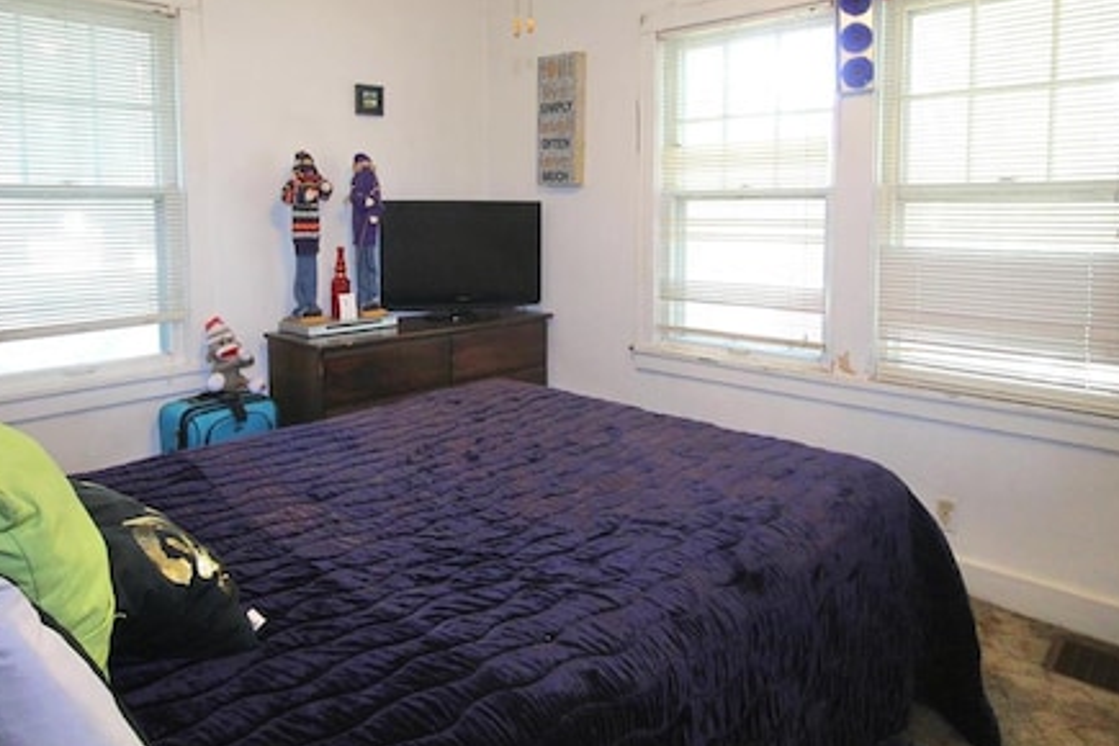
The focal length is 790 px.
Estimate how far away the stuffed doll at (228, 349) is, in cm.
328.9
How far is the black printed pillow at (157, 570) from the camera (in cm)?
122.6
